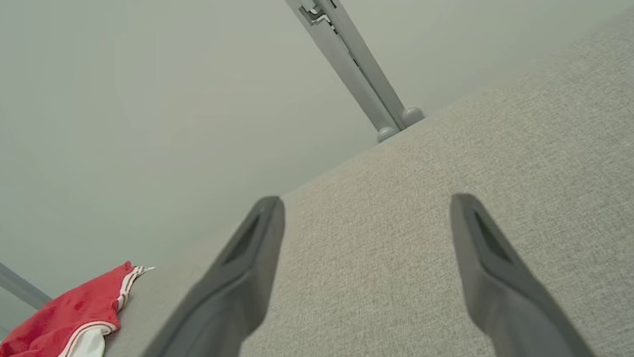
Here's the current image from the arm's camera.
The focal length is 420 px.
distance the point at (6, 119) and the point at (50, 118)
Measure in metres. Answer in JSON.
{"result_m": 0.086}
The point at (6, 119) — depth? Measure in metres. Answer in JSON.
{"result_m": 0.829}
Let me know the depth of the point at (218, 122). Measure in metres. Answer in JSON.
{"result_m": 0.803}
Estimate the camera's range to the point at (259, 288). Measure in metres. Answer in JSON.
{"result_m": 0.087}
